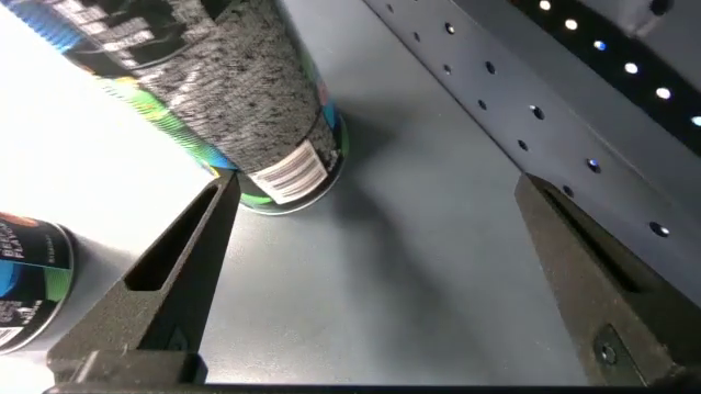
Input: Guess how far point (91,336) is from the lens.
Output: approximately 6.8 centimeters
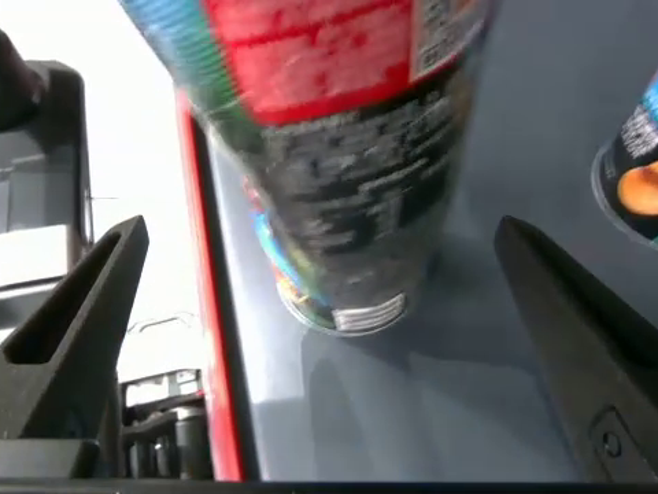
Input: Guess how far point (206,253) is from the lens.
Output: approximately 22.0 centimeters
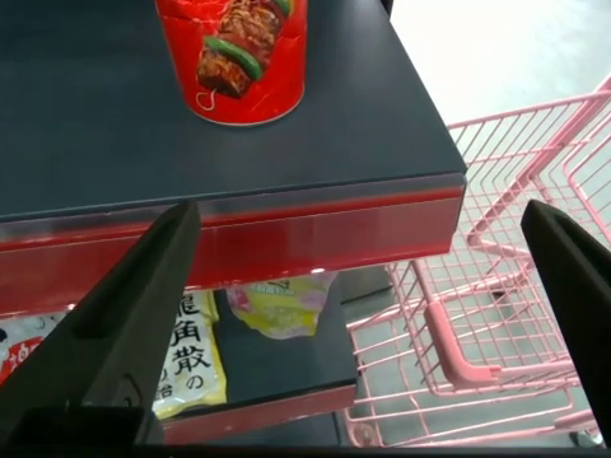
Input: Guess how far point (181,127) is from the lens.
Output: approximately 22.0 centimeters
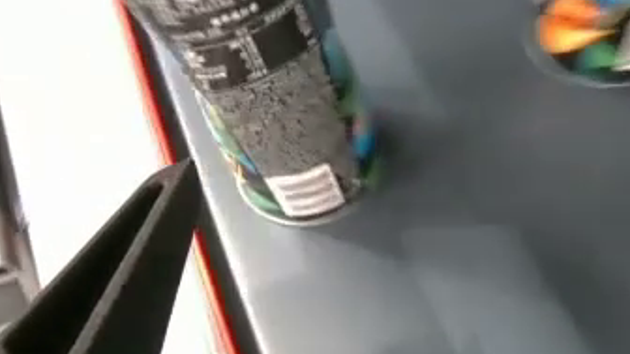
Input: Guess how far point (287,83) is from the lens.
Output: approximately 20.2 centimeters
